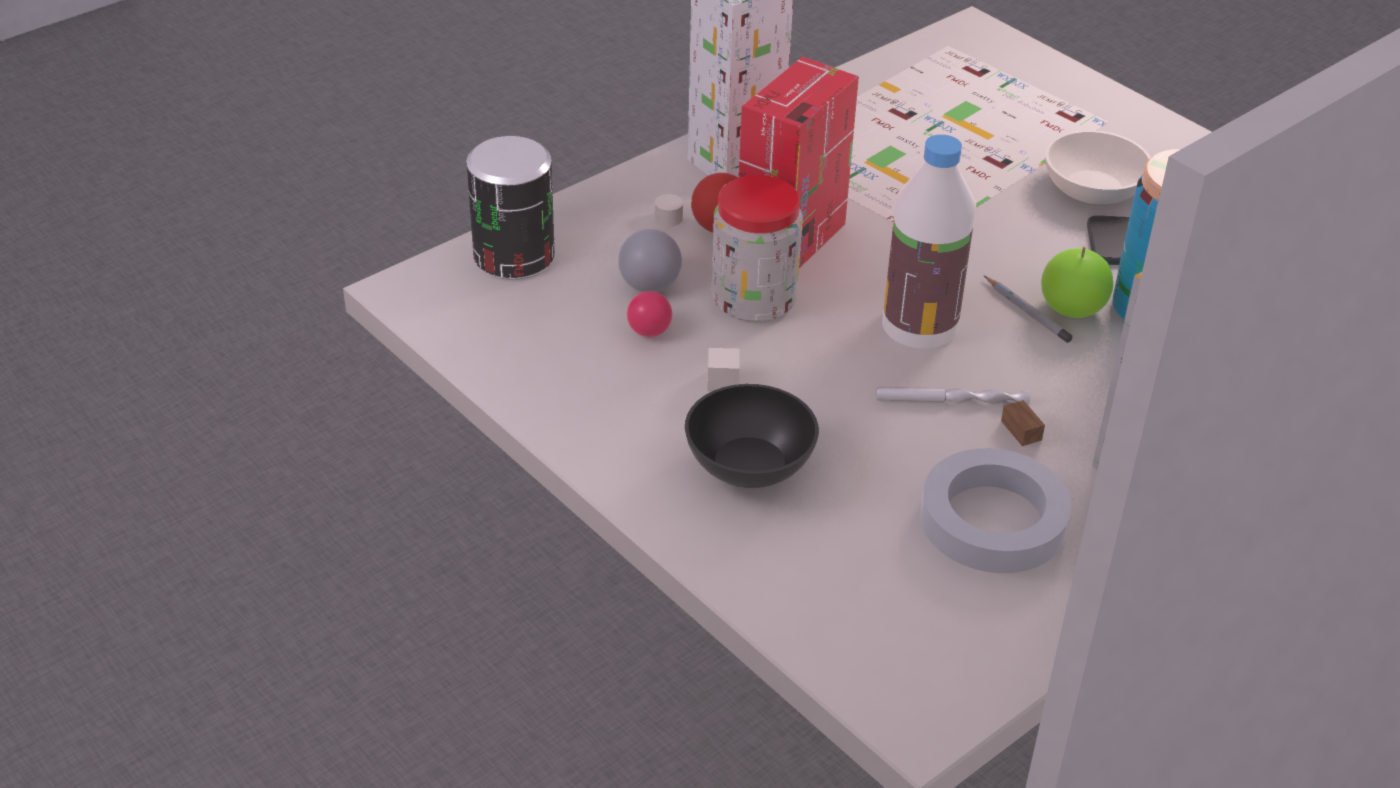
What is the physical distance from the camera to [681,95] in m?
3.041

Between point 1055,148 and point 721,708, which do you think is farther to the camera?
point 721,708

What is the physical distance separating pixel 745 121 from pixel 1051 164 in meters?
0.338

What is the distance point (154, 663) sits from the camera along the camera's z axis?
6.842 feet

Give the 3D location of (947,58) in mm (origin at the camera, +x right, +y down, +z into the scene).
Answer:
(265, -360, 1956)

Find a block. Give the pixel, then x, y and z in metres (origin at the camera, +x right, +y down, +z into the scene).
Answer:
(723,367), at (0.020, -0.022, 1.516)

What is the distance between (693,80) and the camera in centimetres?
173.2

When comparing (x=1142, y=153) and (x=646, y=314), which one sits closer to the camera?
(x=646, y=314)

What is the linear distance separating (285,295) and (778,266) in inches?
48.62

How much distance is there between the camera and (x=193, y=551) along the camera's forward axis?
7.286 ft

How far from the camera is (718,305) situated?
1608 mm

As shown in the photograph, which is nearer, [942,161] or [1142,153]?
[942,161]

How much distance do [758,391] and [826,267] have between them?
23.1 centimetres

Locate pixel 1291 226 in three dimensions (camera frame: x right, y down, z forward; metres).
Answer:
(0.289, -0.082, 0.891)

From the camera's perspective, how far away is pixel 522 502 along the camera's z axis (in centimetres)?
229.8

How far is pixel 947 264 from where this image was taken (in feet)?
5.004

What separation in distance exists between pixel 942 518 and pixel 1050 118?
635mm

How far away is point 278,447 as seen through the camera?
2.365 meters
